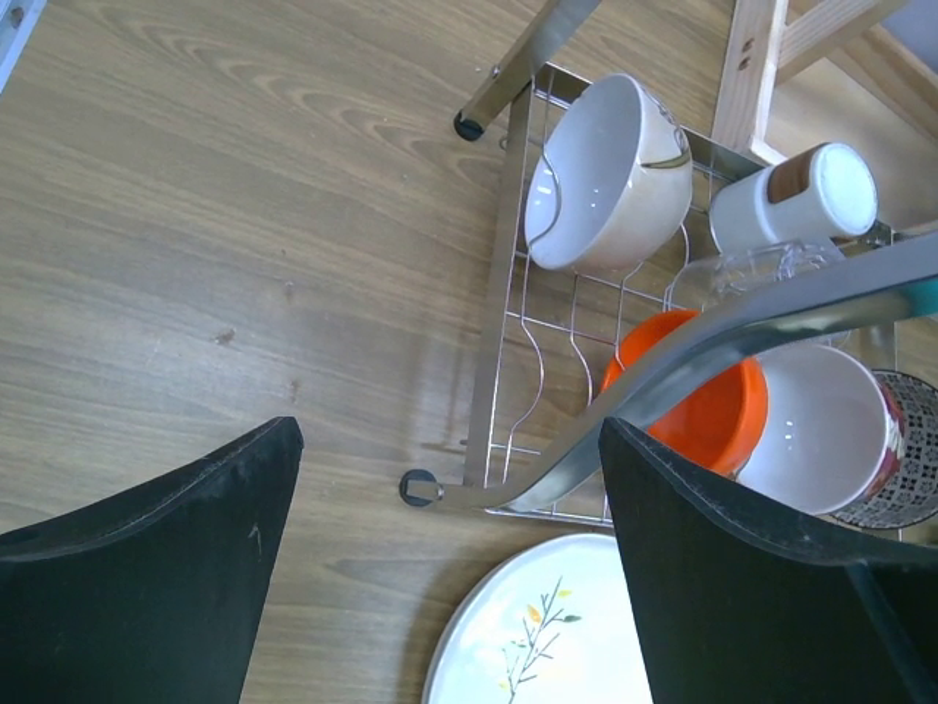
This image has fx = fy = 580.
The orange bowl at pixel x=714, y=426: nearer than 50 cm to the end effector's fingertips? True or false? True
